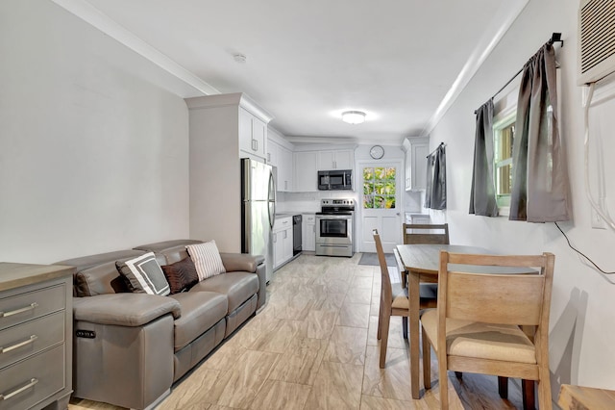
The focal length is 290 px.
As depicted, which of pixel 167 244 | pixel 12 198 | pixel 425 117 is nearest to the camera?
pixel 12 198

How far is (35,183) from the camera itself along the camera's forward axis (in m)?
1.92

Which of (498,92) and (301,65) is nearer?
(498,92)

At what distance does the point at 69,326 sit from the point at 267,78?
294cm

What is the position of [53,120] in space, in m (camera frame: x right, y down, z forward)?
(-1.79, -0.59, 2.03)

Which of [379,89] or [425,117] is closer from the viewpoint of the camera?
[379,89]

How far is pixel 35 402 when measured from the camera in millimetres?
1433

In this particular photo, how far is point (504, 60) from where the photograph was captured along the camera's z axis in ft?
7.53

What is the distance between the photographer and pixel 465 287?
1.30m

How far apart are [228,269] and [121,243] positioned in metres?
1.01

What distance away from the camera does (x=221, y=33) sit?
2.49m

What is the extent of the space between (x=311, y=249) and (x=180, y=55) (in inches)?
180

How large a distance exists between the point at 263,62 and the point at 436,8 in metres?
1.66

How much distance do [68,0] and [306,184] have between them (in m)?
4.99

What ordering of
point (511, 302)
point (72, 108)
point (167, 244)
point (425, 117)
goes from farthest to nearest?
point (425, 117) → point (167, 244) → point (72, 108) → point (511, 302)

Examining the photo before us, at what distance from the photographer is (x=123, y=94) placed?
8.51 feet

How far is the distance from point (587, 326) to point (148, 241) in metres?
3.30

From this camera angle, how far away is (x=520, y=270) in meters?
1.69

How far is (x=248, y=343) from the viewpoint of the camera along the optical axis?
8.09 feet

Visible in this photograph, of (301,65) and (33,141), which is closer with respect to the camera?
(33,141)

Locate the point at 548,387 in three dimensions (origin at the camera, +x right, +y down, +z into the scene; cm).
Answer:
(106, 80, 127)

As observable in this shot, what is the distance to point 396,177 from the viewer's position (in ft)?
21.6

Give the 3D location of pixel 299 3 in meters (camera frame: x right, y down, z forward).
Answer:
(-0.06, -1.49, 2.12)
